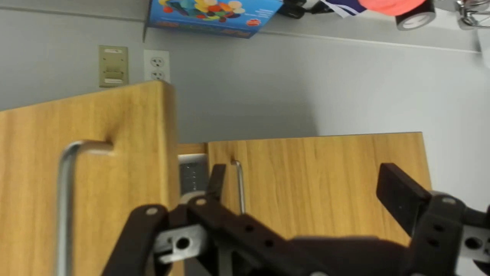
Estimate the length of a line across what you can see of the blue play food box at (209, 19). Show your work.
Physical size: about 29.8 cm
Edge pixels: (147, 19), (268, 19)
Size in the image = 268 - 147 = 121 px
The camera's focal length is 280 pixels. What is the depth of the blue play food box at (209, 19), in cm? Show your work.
Distance from the camera = focal length * physical size / size in the image = 280 * 29.8 / 121 = 69.0 cm
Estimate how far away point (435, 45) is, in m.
1.127
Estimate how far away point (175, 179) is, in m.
0.169
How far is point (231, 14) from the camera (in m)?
0.686
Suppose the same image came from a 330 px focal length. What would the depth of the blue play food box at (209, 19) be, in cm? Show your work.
Distance from the camera = focal length * physical size / size in the image = 330 * 29.8 / 121 = 81.3 cm
